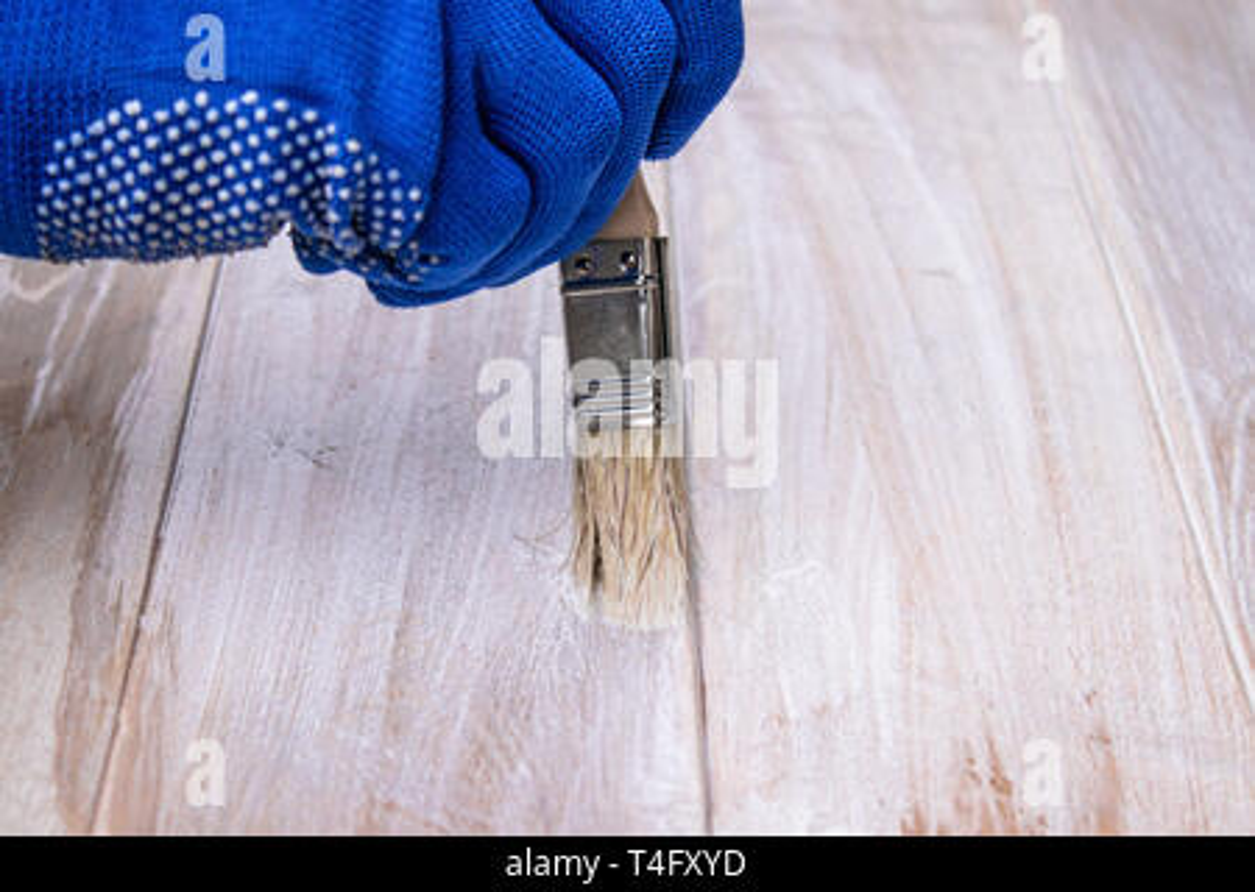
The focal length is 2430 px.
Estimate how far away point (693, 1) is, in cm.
47.9
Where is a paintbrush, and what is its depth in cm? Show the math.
Location: (628, 425)
Opposite edges: (628, 190), (634, 625)
Size in pixels = sqrt((634 - 628)^2 + (625 - 190)^2) = 435 px
True size: about 9.4 cm
Distance = focal length * true size / size in pixels = 2430 * 9.4 / 435 = 52.5 cm
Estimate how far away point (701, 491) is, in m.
0.546
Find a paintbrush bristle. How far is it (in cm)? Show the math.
Location: (631, 531)
Opposite edges: (623, 433), (642, 628)
Size in pixels = sqrt((642 - 623)^2 + (628 - 433)^2) = 196 px
True size: about 4.3 cm
Distance = focal length * true size / size in pixels = 2430 * 4.3 / 196 = 53.3 cm
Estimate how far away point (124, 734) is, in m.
0.491
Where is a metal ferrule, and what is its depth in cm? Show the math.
Location: (620, 335)
Opposite edges: (614, 241), (626, 427)
Size in pixels = sqrt((626 - 614)^2 + (427 - 241)^2) = 186 px
True size: about 4.1 cm
Distance = focal length * true size / size in pixels = 2430 * 4.1 / 186 = 53.6 cm
